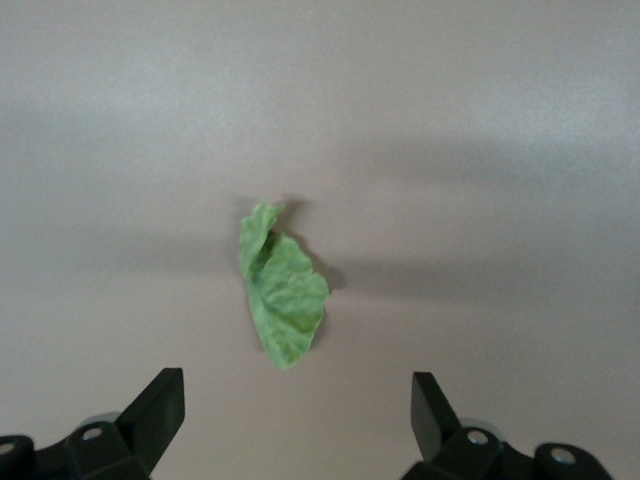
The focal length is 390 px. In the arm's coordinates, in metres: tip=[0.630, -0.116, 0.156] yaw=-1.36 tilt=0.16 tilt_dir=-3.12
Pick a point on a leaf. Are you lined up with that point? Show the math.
Leaf: pixel (287, 292)
Where the gripper would land: (315, 280)
Offset right in the picture ≈ -0.023 m
Offset up in the picture ≈ -0.013 m
Picture right, in the arm's axes = (cos(yaw), sin(yaw)) = (cos(-1.36), sin(-1.36)) = (0.209, -0.978)
Picture up, in the arm's axes = (-sin(yaw), cos(yaw)) = (0.978, 0.209)
Move = offset right × picture right + offset up × picture up = -0.023 × (0.209, -0.978) + (-0.013) × (0.978, 0.209) = (-0.018, 0.020) m
New position = tip + move = (0.630, -0.116) + (-0.018, 0.020) = (0.612, -0.096) m
Length of the move = √((-0.018)² + 0.020²) = 0.027 m
Lined up (within 0.02 m)? 0.027 ≥ 0.02, so no
